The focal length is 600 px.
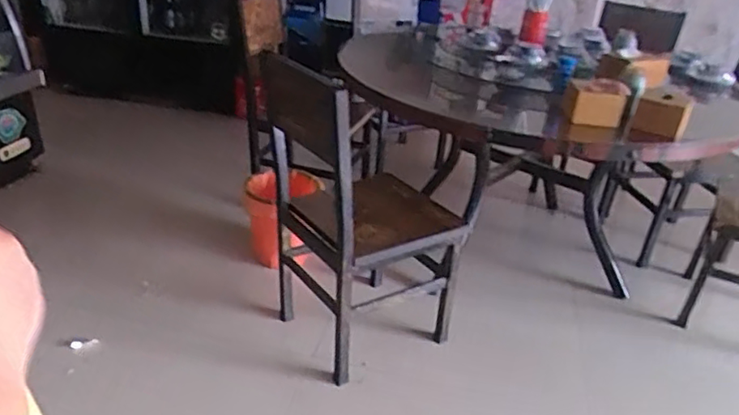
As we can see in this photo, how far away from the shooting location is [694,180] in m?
2.121

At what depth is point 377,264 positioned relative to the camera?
1.446m

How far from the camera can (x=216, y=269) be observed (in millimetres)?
2054

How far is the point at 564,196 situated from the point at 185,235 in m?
1.487

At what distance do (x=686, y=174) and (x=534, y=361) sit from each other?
0.988m

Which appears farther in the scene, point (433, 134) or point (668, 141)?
point (433, 134)

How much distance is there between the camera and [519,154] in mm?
2005

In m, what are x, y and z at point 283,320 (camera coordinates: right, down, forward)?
(-0.259, 0.340, 1.780)

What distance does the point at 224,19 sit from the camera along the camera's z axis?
271.0 centimetres

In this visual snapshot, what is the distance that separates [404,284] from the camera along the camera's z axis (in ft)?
5.938

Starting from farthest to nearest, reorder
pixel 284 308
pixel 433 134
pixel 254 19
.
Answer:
1. pixel 433 134
2. pixel 254 19
3. pixel 284 308

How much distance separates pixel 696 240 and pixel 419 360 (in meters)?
1.235

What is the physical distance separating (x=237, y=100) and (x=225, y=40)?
275 mm

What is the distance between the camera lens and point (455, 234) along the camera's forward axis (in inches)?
62.94

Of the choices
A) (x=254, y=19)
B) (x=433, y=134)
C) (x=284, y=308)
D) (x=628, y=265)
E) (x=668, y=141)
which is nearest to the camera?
(x=668, y=141)

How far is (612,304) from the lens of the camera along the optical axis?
196.0cm

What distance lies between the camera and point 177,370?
1657mm

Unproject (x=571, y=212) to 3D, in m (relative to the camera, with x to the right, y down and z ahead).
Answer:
(0.811, 0.020, 2.397)

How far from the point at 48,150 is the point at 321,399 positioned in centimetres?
164.3

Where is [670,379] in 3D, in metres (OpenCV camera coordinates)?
(0.876, 0.503, 1.730)

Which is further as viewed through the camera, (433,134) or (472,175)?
(433,134)

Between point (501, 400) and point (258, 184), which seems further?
point (258, 184)

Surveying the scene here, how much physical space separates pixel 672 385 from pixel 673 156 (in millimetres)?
687
